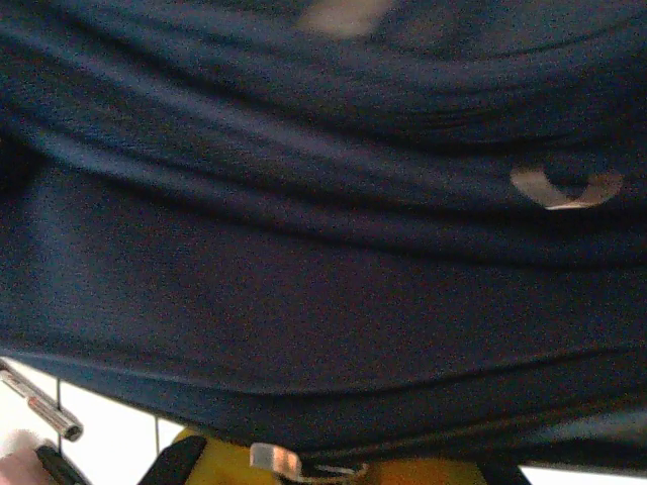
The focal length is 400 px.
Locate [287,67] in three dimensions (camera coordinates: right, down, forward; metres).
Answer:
(-0.010, -0.049, 0.108)

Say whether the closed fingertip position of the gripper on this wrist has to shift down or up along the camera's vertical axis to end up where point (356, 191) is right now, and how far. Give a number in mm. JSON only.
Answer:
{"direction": "up", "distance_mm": 49}

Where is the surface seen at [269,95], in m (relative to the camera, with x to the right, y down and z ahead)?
(-0.015, -0.042, 0.110)

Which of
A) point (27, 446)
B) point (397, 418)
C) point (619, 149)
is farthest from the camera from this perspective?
point (27, 446)

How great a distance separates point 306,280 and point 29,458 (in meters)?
0.334

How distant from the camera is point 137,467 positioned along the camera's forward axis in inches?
10.83

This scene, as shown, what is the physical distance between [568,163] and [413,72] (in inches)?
1.72

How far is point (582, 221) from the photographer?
0.096 meters

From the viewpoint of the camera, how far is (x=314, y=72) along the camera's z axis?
0.346ft

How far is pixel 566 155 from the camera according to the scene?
0.316 ft

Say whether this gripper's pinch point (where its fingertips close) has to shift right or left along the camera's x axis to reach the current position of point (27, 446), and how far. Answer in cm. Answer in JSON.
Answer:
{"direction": "left", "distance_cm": 23.9}

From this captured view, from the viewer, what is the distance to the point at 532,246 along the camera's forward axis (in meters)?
0.099

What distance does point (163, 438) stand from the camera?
0.268 metres

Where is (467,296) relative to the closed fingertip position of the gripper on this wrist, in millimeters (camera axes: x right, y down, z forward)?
(33, -22, 3)

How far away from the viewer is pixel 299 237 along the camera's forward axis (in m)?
0.113

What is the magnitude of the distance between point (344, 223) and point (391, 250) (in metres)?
0.015

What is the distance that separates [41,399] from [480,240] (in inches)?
14.12

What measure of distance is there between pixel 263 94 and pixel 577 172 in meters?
0.083

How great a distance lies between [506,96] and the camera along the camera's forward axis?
93mm

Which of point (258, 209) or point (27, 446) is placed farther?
point (27, 446)

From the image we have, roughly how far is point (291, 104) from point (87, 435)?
0.309 m

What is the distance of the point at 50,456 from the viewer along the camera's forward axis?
0.302 metres

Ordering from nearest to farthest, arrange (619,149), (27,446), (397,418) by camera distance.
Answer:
(397,418) → (619,149) → (27,446)

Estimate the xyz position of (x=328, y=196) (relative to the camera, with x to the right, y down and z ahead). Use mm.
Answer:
(1, -14, 109)

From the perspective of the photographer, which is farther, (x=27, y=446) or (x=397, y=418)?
(x=27, y=446)

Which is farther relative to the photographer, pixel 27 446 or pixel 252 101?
pixel 27 446

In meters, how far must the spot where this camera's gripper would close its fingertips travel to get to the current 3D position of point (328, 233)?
0.042
